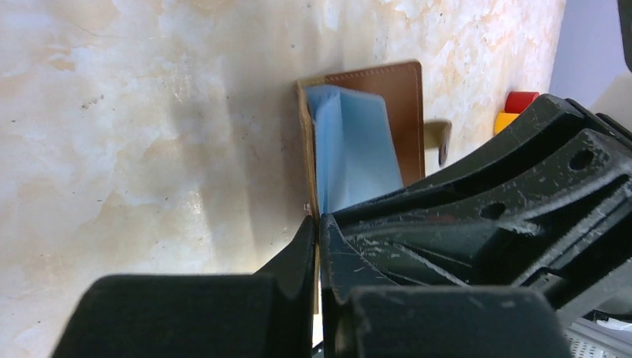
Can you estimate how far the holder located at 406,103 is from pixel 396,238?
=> 9.4cm
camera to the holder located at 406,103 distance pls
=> 20.2cm
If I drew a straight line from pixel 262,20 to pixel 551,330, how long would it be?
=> 18.0cm
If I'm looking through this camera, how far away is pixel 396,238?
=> 14.5cm
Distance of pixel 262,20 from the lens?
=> 17.3cm
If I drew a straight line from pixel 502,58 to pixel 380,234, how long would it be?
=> 37.4cm
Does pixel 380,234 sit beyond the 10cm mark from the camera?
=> yes
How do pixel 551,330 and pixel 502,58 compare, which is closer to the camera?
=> pixel 551,330
